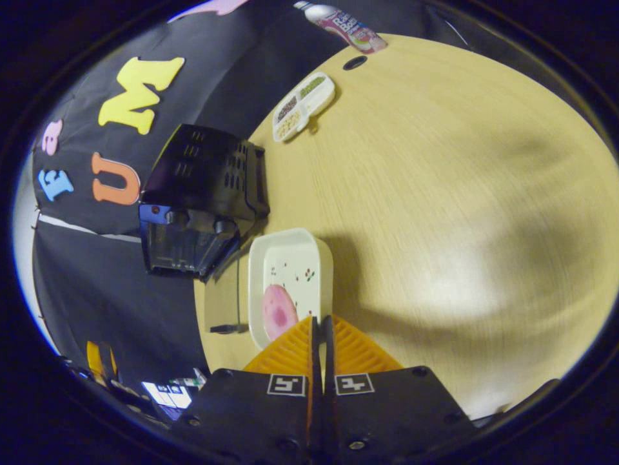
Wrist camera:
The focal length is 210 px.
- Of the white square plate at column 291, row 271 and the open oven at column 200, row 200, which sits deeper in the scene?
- It would be the open oven.
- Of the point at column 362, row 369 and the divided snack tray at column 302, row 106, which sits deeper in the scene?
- It would be the divided snack tray at column 302, row 106.
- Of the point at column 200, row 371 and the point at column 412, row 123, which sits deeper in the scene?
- It would be the point at column 200, row 371.
